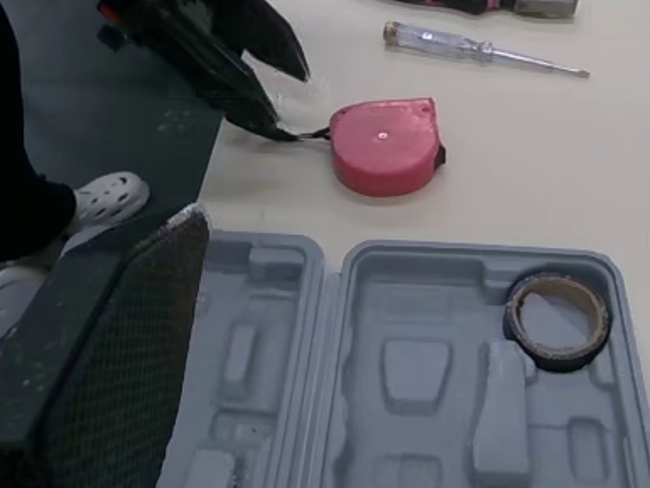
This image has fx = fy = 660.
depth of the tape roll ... 26.2 cm
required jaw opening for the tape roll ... 4.2 cm
